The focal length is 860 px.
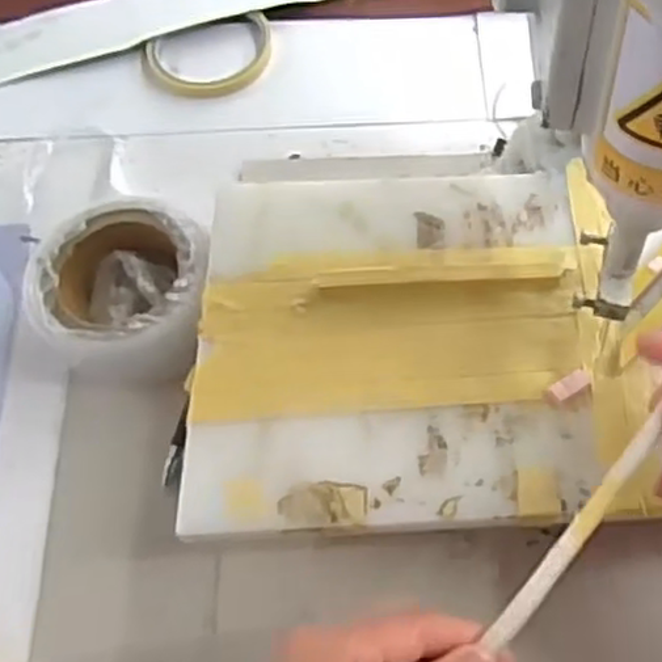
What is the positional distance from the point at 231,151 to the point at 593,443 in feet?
1.034

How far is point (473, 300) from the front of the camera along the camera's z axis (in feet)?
1.487

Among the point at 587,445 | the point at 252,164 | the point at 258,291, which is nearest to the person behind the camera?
the point at 587,445

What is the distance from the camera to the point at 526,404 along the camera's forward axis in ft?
1.408

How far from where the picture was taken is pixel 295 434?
0.439 meters

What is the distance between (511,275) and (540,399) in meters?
0.070

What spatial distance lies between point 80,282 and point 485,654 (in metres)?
0.324

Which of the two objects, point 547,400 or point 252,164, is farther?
point 252,164

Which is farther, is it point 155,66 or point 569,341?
point 155,66

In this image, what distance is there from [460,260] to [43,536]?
26.4 centimetres

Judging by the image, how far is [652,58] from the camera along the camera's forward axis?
24.3cm

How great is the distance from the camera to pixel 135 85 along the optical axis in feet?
2.021

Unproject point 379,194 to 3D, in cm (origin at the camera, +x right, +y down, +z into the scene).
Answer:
(3.0, -7.9, 49.1)

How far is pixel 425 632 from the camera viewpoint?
13.26 inches

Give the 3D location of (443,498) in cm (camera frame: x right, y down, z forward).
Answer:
(5.6, 8.0, 41.5)

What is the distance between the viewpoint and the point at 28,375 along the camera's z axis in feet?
1.769

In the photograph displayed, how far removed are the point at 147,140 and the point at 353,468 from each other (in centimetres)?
28.6

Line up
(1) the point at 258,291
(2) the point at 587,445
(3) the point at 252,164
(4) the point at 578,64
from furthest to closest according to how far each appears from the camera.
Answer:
(3) the point at 252,164, (1) the point at 258,291, (2) the point at 587,445, (4) the point at 578,64

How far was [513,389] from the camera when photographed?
0.433 m

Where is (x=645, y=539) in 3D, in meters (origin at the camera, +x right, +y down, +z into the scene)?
(0.172, 0.113, 0.453)

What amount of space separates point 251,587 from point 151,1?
1.370 ft

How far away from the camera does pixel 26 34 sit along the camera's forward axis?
2.107ft

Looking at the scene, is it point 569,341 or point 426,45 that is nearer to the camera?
point 569,341
